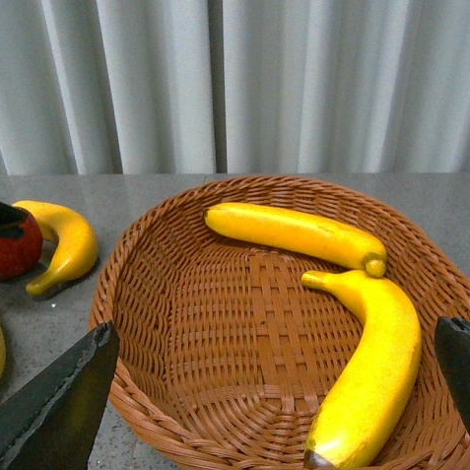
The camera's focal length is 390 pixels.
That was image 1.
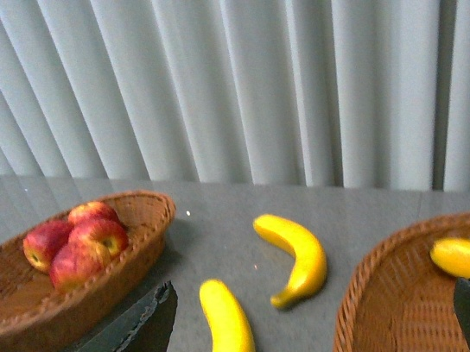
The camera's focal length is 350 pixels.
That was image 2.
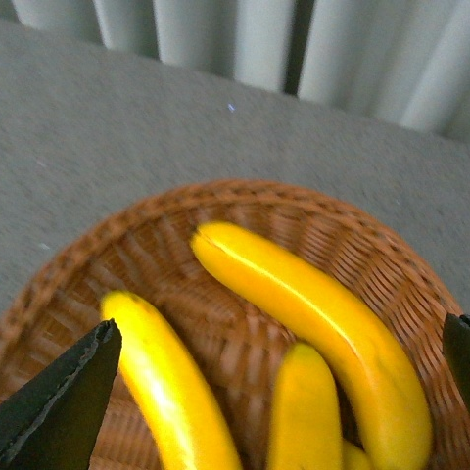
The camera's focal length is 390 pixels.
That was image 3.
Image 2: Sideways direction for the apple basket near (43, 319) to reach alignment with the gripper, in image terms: right.
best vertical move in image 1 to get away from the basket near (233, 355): up
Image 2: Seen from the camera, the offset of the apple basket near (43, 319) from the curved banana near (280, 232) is 230 mm left, 76 mm down and 138 mm back.
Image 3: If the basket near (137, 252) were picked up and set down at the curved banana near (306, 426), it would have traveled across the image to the right.
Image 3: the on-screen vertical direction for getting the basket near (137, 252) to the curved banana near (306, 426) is down
